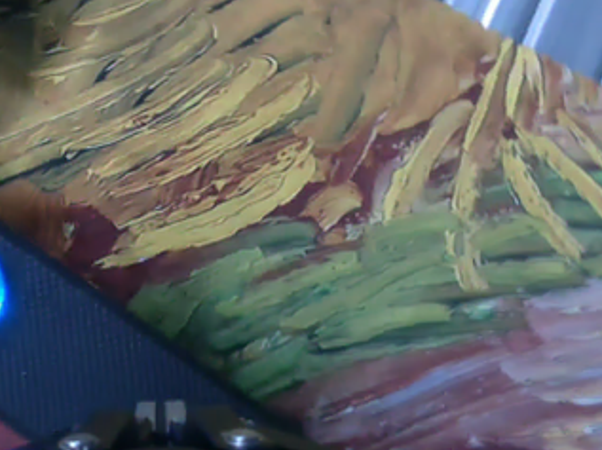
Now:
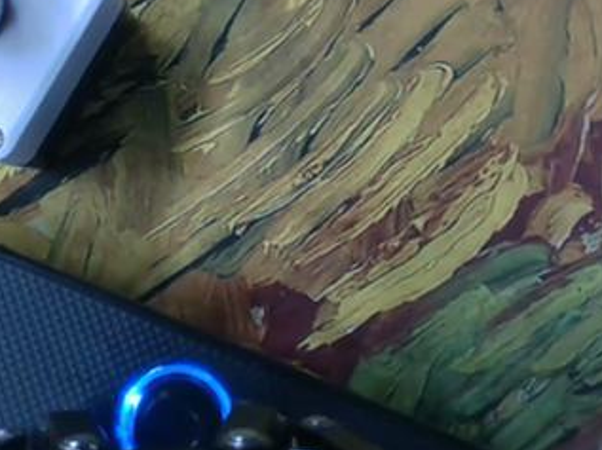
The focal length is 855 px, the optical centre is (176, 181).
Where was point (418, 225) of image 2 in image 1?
[218, 185]
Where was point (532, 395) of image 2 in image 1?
[274, 346]
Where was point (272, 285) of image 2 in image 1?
[86, 208]
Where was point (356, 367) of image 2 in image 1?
[138, 291]
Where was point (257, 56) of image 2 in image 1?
[119, 11]
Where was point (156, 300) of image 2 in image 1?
out of view
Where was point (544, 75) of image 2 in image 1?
[350, 86]
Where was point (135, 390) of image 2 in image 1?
out of view
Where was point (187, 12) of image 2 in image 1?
out of view
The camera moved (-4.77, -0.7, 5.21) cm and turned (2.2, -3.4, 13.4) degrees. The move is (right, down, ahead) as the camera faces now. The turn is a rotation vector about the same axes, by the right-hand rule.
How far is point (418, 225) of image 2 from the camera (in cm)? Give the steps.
Same point in image 1: (218, 185)
Lens distortion: small
Corrected for the turn = (218, 185) rotated by (-2.2, 3.4, -13.4) degrees = (272, 202)
Parallax in x = 272 - 418 = -146 px
Pixels from centre = 272 - 176 = 96 px
Depth = (focal length * move right - pixels from centre * move ahead) / parallax = (855 * (-4.77) - 96 * 5.21) / (-146) = (-4078.35 - 500.16) / (-146) = -4578.51 / (-146) = 31.4 cm
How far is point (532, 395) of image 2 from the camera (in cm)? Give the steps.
Same point in image 1: (274, 346)
Lens distortion: small
Corrected for the turn = (274, 346) rotated by (-2.2, 3.4, -13.4) degrees = (367, 348)
Parallax in x = 367 - 532 = -165 px
Pixels from centre = 367 - 176 = 191 px
Depth = (focal length * move right - pixels from centre * move ahead) / parallax = (855 * (-4.77) - 191 * 5.21) / (-165) = (-4078.35 - 995.11) / (-165) = -5073.46 / (-165) = 30.7 cm
